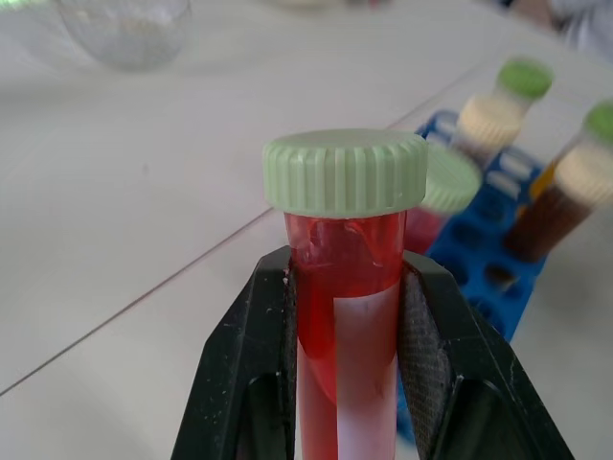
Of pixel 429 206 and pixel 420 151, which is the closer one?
pixel 420 151

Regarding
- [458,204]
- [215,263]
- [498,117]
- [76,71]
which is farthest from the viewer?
[76,71]

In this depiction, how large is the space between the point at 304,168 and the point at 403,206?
0.021 m

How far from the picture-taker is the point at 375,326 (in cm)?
8.4

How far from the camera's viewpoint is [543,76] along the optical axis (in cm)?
25.2

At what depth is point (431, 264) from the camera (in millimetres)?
85

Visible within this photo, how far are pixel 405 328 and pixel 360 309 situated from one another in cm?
1.2

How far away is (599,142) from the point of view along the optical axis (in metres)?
0.233

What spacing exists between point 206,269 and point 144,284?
41 millimetres

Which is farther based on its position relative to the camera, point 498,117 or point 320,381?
point 498,117

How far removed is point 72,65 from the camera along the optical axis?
38.1 cm

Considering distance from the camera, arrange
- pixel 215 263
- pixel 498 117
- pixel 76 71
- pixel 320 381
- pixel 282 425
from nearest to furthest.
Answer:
1. pixel 282 425
2. pixel 320 381
3. pixel 498 117
4. pixel 215 263
5. pixel 76 71

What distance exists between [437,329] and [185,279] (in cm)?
21.9

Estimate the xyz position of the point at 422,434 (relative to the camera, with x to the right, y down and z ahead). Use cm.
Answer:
(2.2, 3.9, 7.2)

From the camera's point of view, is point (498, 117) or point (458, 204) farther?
point (498, 117)

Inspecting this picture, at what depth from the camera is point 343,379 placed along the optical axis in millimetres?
88

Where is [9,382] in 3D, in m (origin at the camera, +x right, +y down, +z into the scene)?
(-0.163, 0.083, 0.204)

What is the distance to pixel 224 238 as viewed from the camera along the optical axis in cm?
28.2

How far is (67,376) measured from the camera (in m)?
0.211

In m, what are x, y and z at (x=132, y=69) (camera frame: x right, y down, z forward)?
(-0.178, -0.166, 0.382)

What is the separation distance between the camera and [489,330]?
0.215 ft

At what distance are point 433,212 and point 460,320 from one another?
0.374ft
